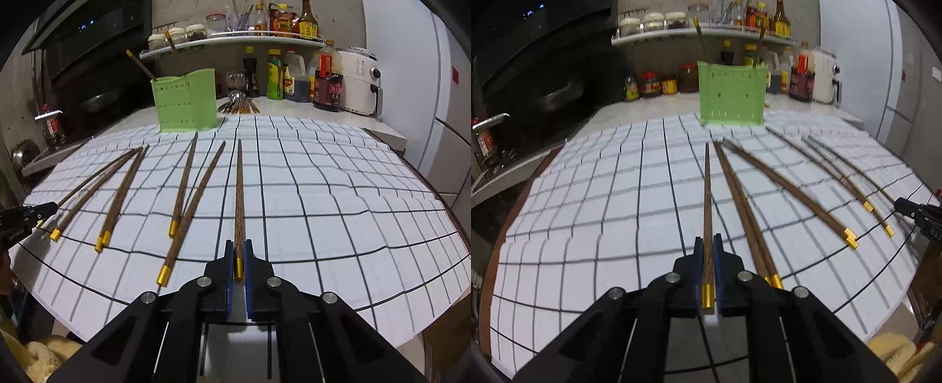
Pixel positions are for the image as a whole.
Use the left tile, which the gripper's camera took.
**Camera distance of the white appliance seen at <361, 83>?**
47.3 cm

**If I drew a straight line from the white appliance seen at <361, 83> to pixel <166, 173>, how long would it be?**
76.1 cm

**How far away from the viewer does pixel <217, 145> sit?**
29.6 cm

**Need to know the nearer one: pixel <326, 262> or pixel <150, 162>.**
pixel <326, 262>

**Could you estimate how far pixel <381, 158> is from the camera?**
26.2 cm

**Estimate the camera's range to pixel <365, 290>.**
10.0 cm

